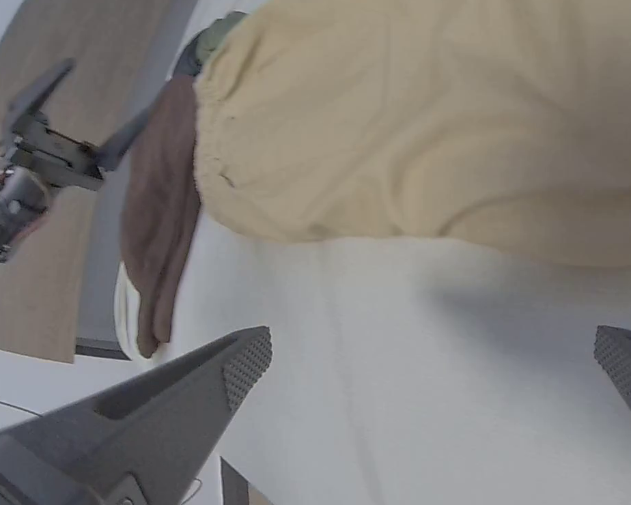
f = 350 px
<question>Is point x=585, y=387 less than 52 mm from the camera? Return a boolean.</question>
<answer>false</answer>
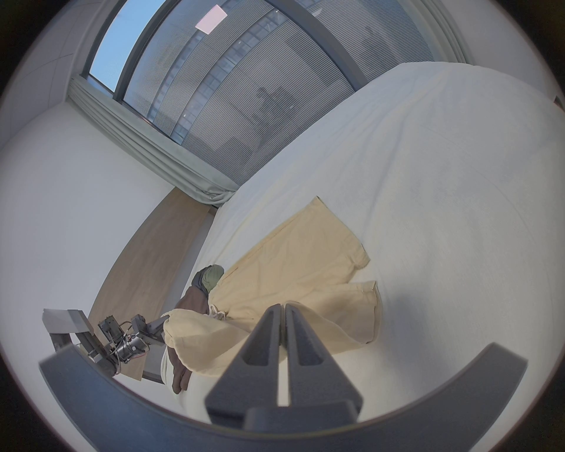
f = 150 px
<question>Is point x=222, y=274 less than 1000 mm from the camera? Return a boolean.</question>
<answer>true</answer>
